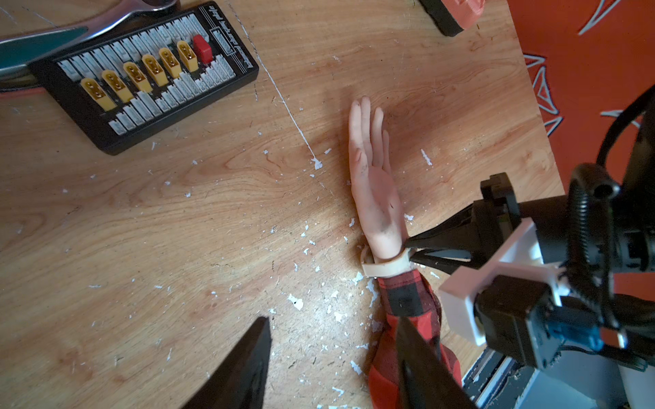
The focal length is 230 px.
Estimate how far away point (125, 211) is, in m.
0.183
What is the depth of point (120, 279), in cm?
17.9
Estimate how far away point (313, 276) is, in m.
0.247
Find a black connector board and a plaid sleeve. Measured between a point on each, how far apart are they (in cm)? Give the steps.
Black connector board: pixel (130, 81), depth ≈ 17.8 cm
Plaid sleeve: pixel (408, 297), depth ≈ 25.0 cm
Difference in the image plane ≈ 30.4 cm
Depth difference = 25.0 − 17.8 = 7.2 cm
Straight-line distance = √(difference in the image plane² + depth difference²) = √(30.4² + 7.2²) = 31.2 cm
